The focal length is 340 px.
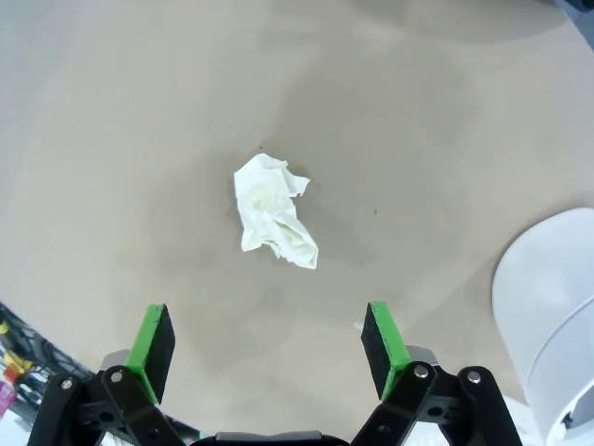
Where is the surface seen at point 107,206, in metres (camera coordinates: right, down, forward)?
(-0.154, -0.014, 0.249)

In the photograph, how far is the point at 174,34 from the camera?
187 mm

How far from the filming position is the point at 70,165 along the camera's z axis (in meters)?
0.235

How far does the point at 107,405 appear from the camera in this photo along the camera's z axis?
8.1cm

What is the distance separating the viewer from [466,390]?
0.084m

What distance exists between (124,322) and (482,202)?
34.2cm

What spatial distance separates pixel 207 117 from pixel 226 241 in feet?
0.304

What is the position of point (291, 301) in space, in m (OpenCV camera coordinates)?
(-0.004, 0.063, 0.273)

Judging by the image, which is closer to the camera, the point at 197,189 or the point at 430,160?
the point at 430,160

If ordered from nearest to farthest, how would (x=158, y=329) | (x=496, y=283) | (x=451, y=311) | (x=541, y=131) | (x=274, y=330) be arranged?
(x=158, y=329) → (x=541, y=131) → (x=496, y=283) → (x=451, y=311) → (x=274, y=330)

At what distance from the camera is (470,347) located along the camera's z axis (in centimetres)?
28.4

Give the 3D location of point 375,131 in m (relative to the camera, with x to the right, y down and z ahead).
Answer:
(0.049, -0.057, 0.206)

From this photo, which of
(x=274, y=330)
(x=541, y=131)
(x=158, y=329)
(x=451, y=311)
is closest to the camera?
(x=158, y=329)

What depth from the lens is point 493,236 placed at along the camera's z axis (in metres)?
0.230

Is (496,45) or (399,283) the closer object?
(496,45)

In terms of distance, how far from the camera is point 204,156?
224mm

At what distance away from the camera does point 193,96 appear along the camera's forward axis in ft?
0.673

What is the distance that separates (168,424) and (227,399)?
0.322 m

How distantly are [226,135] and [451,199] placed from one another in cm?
15.7

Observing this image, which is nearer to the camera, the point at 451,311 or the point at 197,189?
the point at 197,189

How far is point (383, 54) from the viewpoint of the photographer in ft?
0.601

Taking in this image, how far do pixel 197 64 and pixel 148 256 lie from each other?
0.522 ft

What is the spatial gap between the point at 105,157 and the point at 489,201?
0.933ft
